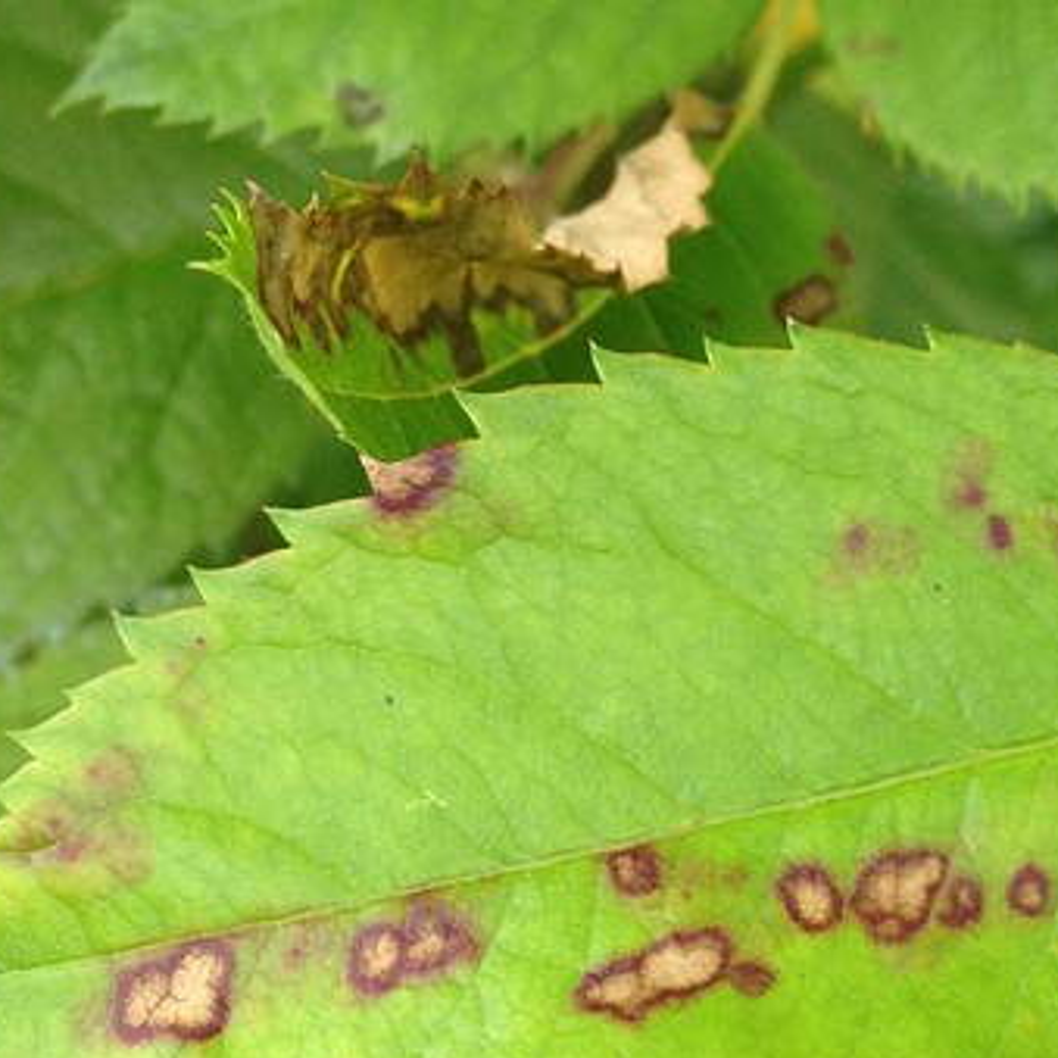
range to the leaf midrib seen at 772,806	0.100 m
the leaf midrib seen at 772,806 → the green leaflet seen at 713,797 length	0.002 m
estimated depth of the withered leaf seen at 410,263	0.109 m
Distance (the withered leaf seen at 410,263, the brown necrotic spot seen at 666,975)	0.026 m
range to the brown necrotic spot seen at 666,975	0.099 m
